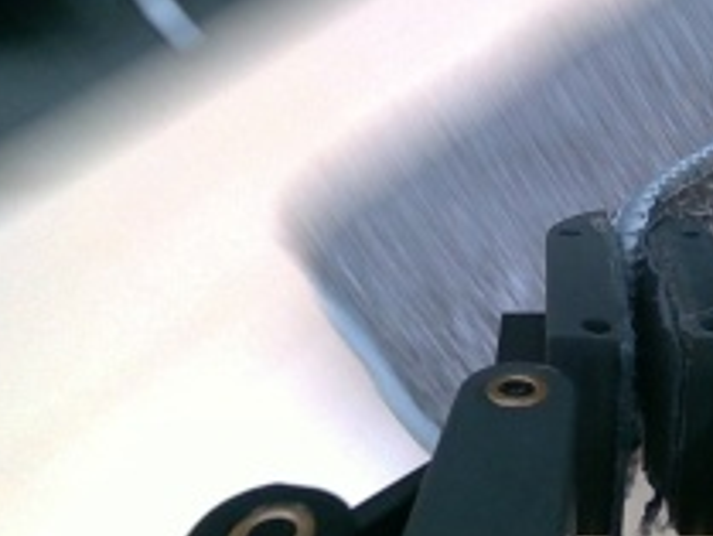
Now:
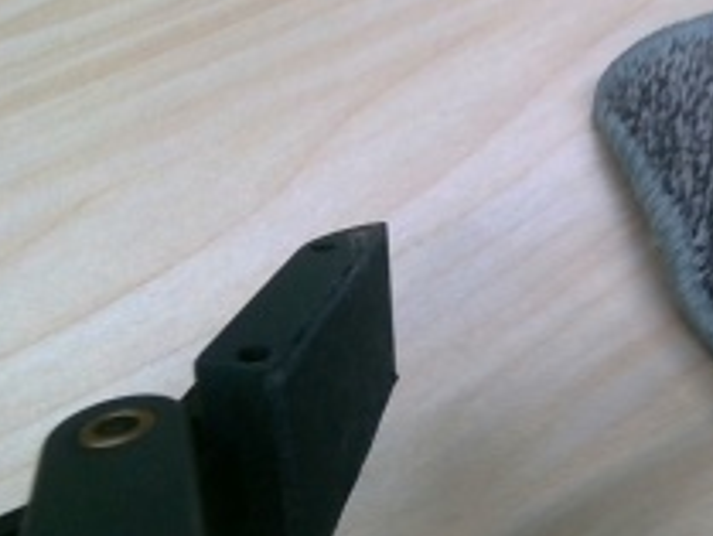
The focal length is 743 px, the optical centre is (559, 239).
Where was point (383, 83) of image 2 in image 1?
[347, 340]
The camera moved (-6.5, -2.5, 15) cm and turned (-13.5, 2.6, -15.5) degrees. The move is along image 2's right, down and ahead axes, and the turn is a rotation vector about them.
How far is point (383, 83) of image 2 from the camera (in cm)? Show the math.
Same point in image 1: (347, 340)
Lens distortion: small
Without the rotation = (347, 340) rotated by (13.5, -2.6, 15.5) degrees = (313, 100)
Shift in x = 313 − 383 = -70 px
Pixels from centre = 313 − 559 = -246 px
Depth = (focal length × move right − pixels from centre × move ahead) ÷ shift = (743 × (-6.5) − (-246) × 15) ÷ (-70) = (-4829.5 − (-3690)) ÷ (-70) = -1139.5 ÷ (-70) = 16.3 cm
